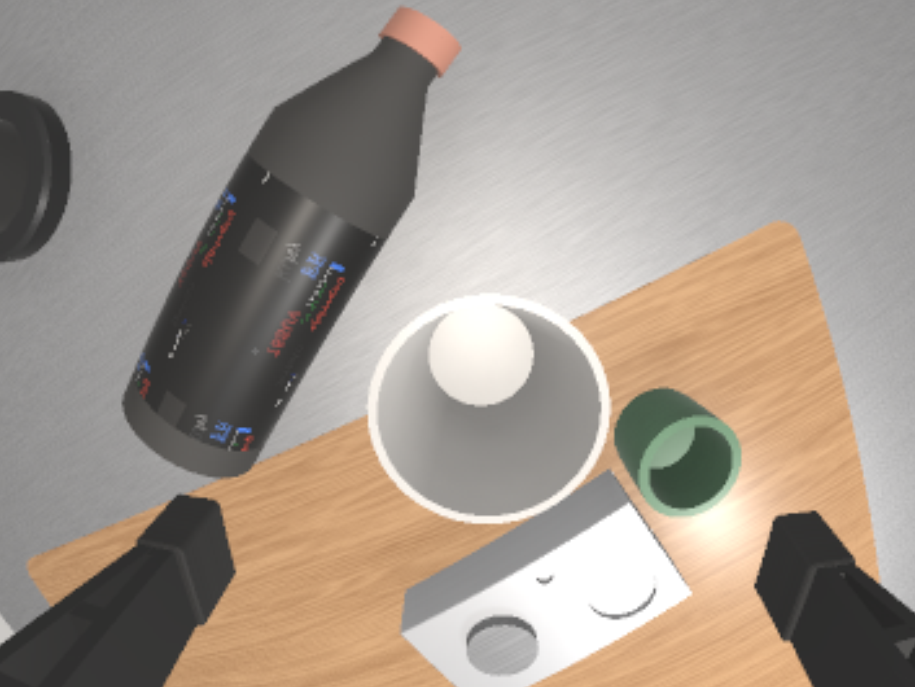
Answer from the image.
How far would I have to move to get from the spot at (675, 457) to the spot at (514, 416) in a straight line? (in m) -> 0.089 m.
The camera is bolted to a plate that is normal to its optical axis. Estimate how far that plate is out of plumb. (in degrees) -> 78°.
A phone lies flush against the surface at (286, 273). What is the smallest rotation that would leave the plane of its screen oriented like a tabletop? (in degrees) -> 22°.
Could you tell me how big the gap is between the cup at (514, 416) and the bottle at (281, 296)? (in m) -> 0.028 m.
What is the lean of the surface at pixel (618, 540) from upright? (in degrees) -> 90°.
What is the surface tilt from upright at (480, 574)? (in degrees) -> 1°.
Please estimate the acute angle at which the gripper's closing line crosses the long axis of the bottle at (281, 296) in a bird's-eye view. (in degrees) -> 58°.
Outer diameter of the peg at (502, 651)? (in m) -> 0.033 m.
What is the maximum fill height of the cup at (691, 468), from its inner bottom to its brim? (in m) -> 0.042 m.
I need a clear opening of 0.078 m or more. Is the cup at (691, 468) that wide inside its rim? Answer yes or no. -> No.
